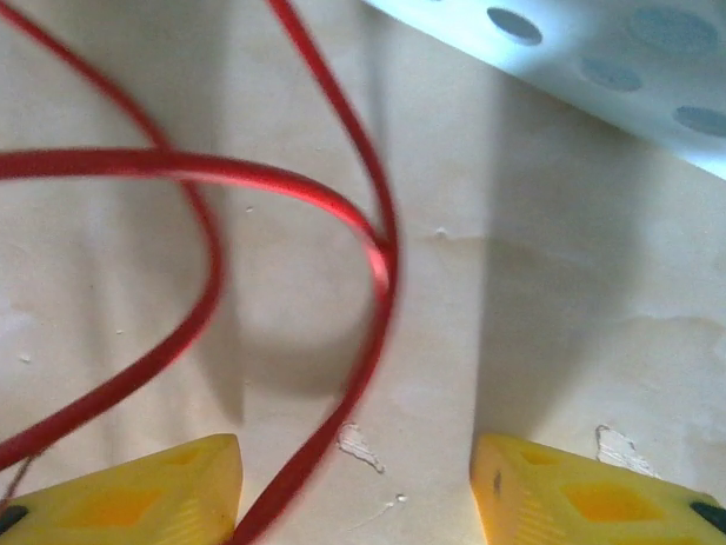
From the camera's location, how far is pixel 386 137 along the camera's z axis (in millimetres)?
88

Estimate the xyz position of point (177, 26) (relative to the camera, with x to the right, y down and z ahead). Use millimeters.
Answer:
(-36, -47, 89)

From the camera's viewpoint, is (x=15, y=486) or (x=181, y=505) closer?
(x=181, y=505)

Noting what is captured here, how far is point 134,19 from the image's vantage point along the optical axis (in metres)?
0.089

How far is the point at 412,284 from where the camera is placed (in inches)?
3.56

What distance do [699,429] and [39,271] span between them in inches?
5.40

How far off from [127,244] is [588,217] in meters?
0.091

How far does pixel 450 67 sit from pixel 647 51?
0.129 feet

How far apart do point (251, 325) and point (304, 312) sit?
0.011 metres

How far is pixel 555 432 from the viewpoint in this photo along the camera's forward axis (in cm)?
9.1

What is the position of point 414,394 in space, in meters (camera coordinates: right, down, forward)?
(0.010, 0.025, 0.092)

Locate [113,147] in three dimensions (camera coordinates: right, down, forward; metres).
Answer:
(-0.050, -0.025, 0.092)

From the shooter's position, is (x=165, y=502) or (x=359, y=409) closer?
(x=165, y=502)

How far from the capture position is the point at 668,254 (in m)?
0.086

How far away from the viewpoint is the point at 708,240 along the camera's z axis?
0.085 m

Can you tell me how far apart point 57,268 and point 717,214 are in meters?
0.130

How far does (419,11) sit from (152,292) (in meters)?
0.073

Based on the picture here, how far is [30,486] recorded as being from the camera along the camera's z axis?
10.2 centimetres

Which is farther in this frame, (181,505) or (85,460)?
(85,460)

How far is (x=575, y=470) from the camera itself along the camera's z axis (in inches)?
2.86

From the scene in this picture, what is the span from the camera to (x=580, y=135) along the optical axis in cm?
8.5
